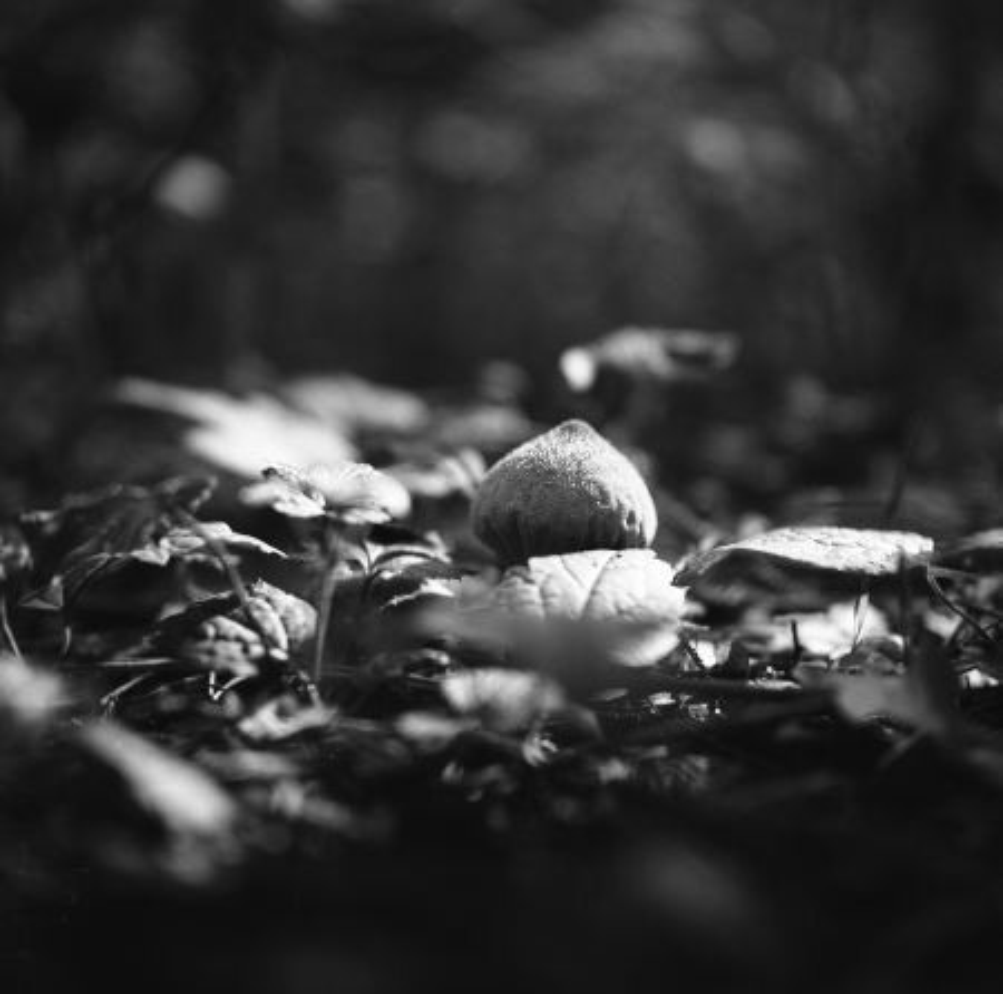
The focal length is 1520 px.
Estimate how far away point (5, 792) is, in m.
0.248
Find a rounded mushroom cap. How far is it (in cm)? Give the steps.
Position in the image: (562, 498)
Opposite edges: (473, 507), (647, 489)
Apparent size = √((647 − 473)² + (507 − 489)²) = 175 px
Real size ≈ 3.5 cm
Distance from the camera = focal length × real size ÷ apparent size = 1520 × 3.5 ÷ 175 = 30.4 cm
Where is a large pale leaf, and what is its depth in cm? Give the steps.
Position in the image: (578, 614)
Opposite edges: (435, 622), (683, 600)
Apparent size = √((683 − 435)² + (622 − 600)²) = 249 px
Real size ≈ 4.2 cm
Distance from the camera = focal length × real size ÷ apparent size = 1520 × 4.2 ÷ 249 = 25.6 cm
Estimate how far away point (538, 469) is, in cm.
30.1
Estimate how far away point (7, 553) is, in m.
0.327
